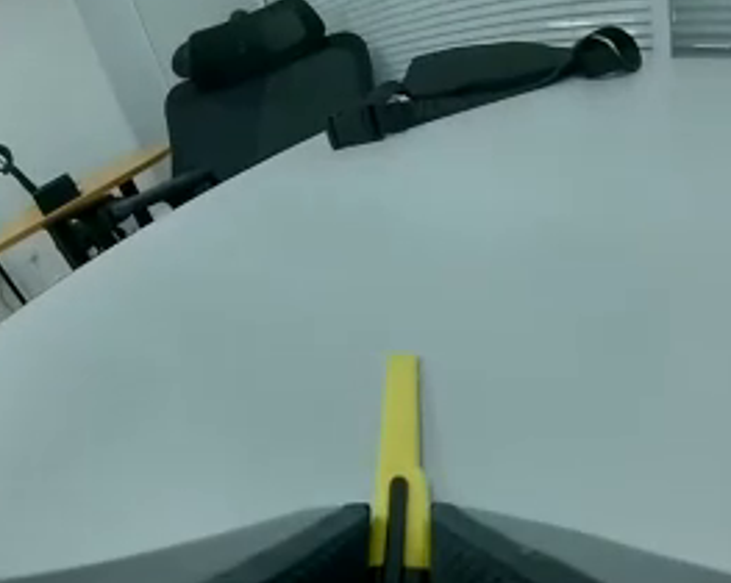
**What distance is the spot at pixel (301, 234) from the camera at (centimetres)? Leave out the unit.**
32.4

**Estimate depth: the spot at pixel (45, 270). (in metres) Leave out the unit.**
2.484

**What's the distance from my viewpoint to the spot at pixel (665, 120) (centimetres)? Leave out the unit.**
31.2

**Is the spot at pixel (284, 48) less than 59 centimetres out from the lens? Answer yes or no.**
No.

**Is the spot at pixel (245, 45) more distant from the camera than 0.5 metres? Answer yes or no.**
Yes.

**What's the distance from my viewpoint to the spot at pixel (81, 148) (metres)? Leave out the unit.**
2.603

